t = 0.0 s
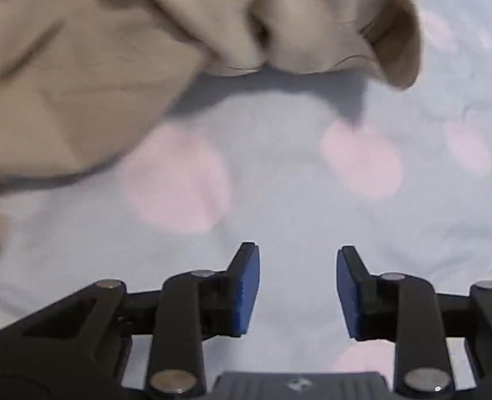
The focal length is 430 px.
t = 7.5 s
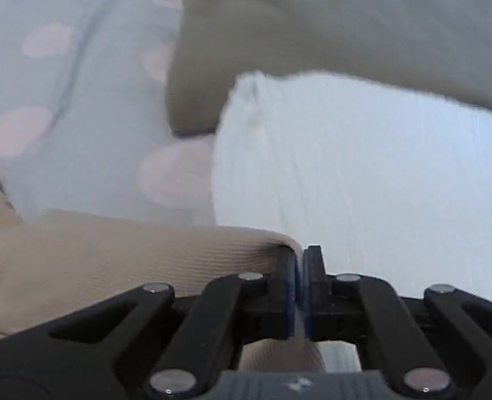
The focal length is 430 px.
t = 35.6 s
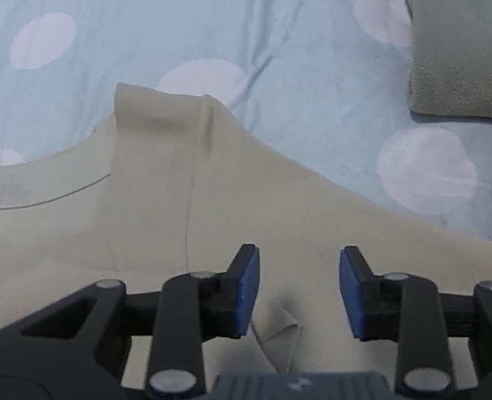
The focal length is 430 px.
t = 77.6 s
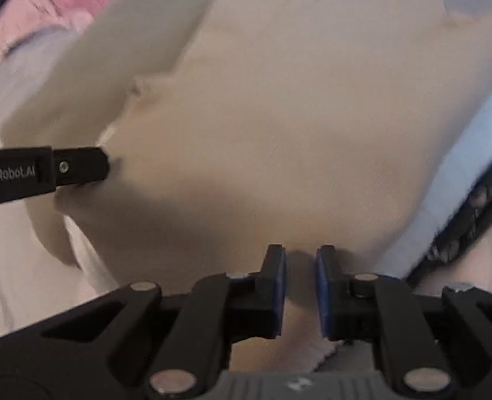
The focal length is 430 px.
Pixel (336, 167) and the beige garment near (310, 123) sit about 2.7 cm from each other.
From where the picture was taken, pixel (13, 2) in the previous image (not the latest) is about 37.6 cm away.
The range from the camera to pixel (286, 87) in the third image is 30.7 cm.
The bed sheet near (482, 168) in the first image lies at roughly 38.8 cm from the camera.
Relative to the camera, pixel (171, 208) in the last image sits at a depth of 20.6 cm.
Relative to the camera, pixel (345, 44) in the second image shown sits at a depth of 36.6 cm.
